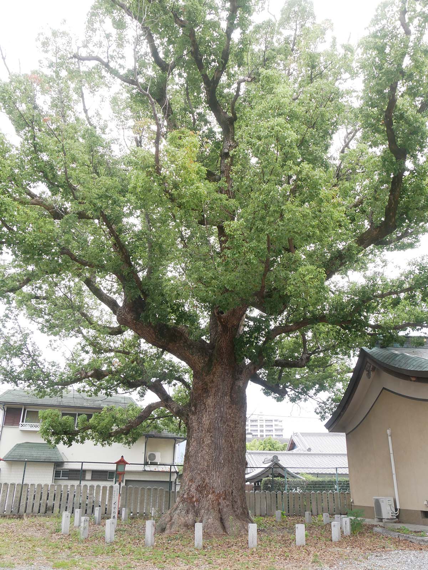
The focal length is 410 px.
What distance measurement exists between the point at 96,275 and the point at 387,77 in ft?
27.0

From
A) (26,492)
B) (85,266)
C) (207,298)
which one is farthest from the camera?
(26,492)

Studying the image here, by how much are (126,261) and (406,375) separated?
744 cm

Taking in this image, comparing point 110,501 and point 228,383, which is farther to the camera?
point 110,501

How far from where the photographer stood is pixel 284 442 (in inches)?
2302

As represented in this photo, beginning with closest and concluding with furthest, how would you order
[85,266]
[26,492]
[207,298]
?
[207,298]
[85,266]
[26,492]

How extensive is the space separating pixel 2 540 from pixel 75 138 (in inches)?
365

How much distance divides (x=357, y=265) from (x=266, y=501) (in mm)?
9237

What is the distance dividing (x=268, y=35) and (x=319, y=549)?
1368cm

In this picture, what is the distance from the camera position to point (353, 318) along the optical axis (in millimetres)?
10375

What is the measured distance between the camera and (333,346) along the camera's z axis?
42.7 feet

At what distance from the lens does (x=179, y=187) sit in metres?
8.98

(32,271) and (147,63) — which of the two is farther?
(147,63)

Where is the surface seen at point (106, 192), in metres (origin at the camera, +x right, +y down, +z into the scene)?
(-2.50, -2.16, 9.55)

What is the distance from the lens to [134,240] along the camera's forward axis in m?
10.3

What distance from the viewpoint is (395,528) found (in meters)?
9.51

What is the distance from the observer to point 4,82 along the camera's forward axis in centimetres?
923

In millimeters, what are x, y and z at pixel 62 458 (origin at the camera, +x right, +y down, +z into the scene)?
(-8265, 9472, 22484)

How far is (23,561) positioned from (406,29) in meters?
11.8

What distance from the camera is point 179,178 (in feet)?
29.1

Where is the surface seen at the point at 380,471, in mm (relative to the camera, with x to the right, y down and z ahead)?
(4547, 5114, 11281)

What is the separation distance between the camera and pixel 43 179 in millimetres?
9477

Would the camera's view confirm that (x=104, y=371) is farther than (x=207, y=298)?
Yes
